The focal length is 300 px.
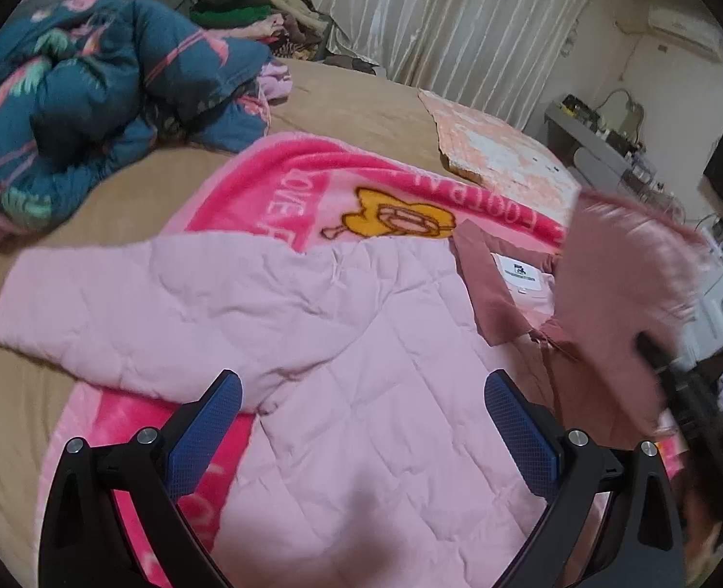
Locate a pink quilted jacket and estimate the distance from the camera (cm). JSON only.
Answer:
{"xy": [362, 372], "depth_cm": 23.9}

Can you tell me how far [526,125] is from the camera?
6.984ft

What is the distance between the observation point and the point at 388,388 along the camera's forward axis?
237mm

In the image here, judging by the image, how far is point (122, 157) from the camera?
1.213ft

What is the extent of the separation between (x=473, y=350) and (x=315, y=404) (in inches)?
6.67

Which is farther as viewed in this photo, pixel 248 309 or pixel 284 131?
pixel 284 131

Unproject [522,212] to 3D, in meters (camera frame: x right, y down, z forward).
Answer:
(0.311, -0.158, 0.501)

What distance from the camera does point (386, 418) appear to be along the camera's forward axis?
0.722ft

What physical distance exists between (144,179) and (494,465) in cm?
62.1

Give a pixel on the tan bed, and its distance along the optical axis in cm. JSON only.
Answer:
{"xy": [372, 106], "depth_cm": 80.9}

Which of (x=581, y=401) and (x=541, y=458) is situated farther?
(x=581, y=401)

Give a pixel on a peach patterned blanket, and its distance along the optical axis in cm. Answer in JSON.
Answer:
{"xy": [497, 144], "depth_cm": 90.4}

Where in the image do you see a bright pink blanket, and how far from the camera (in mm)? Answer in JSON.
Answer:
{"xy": [275, 198], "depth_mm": 392}

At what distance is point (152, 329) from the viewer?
208mm

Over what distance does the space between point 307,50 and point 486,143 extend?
1.616 metres

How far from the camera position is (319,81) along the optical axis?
90.0 centimetres

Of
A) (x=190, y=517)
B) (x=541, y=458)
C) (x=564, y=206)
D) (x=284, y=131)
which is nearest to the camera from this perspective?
(x=541, y=458)

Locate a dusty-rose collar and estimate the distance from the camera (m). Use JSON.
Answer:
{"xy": [488, 294], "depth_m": 0.330}

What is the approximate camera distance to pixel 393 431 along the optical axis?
21.5 centimetres

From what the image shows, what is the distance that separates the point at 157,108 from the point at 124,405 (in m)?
0.528

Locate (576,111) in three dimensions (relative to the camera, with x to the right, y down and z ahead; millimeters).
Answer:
(1928, -1633, 1759)

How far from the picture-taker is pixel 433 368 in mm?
262

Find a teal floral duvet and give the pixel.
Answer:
(86, 101)
